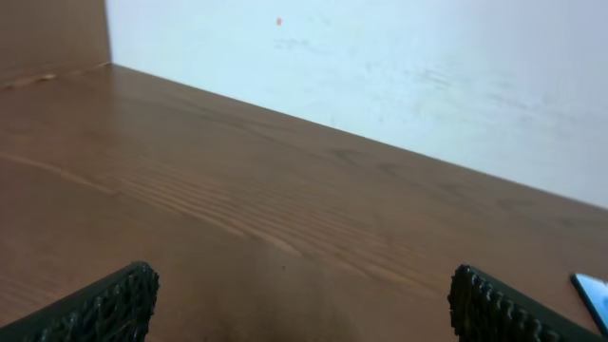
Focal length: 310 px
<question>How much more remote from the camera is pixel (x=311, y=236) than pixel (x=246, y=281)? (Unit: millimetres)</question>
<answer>Roughly 68mm</answer>
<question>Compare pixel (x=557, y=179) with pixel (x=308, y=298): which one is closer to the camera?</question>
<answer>Pixel (x=308, y=298)</answer>
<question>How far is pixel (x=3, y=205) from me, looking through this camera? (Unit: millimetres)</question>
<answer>Roughly 290mm</answer>
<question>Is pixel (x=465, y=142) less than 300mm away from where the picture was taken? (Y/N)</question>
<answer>N</answer>
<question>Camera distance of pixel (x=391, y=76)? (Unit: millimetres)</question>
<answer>Roughly 548mm</answer>
